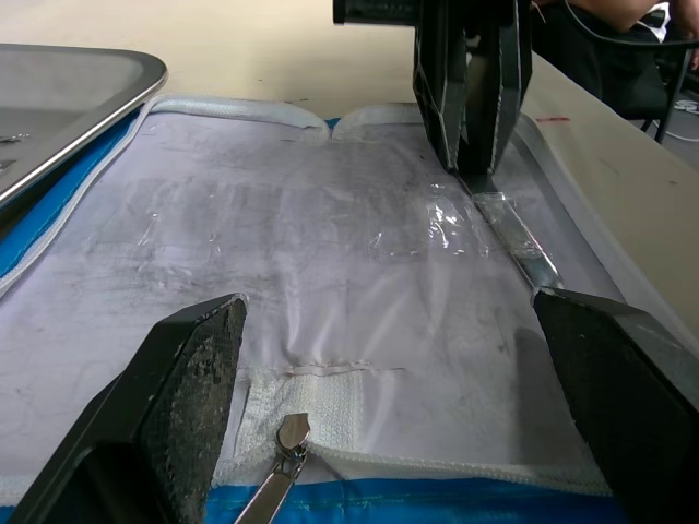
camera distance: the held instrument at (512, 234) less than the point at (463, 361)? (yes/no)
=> no
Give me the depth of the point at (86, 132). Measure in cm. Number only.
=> 15.9
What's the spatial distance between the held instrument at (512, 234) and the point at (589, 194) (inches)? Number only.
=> 1.4
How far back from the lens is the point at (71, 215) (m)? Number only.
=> 0.129
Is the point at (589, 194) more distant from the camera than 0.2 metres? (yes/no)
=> no
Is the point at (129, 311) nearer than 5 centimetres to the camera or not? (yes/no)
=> no
